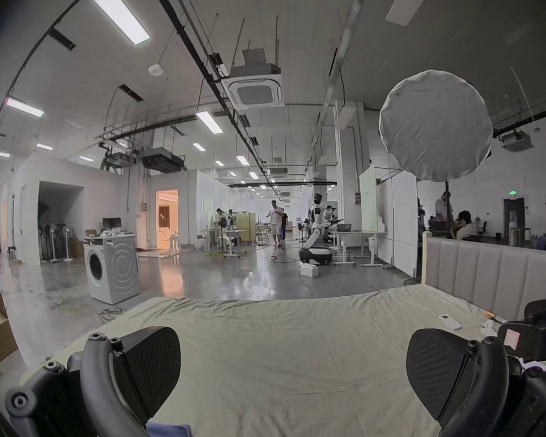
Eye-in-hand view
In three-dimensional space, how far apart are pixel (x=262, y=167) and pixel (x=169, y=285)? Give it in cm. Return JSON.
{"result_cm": 582.1}
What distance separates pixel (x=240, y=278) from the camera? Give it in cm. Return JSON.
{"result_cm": 350.9}
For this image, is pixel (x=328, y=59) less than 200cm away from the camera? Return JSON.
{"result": false}
